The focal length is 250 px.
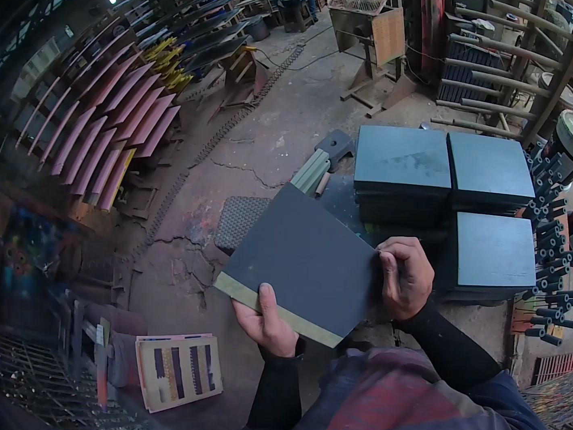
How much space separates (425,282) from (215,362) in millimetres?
1725

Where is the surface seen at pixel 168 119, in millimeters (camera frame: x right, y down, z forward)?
(-1250, -986, 2251)

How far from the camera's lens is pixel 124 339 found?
105.1cm

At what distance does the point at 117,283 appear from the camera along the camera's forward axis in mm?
2193

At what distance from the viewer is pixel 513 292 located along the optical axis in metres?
0.390

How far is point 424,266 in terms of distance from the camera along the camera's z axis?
0.868 feet

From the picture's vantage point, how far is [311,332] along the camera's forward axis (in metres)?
0.322

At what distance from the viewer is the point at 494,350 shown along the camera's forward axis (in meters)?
0.901

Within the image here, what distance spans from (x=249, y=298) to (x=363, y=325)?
3.768 ft

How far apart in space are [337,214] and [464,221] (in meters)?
0.397

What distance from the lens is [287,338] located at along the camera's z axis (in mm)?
280

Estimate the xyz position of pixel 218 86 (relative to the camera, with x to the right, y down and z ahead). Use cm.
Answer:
(-106.3, -190.7, 327.7)

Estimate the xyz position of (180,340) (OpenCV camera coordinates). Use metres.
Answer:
(-0.696, 0.773, 1.324)

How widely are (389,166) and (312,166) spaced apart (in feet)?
1.156

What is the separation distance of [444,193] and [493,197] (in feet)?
0.412

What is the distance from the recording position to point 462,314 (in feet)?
3.606

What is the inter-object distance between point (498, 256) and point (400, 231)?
31.4 cm

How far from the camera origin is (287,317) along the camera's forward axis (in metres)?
0.311
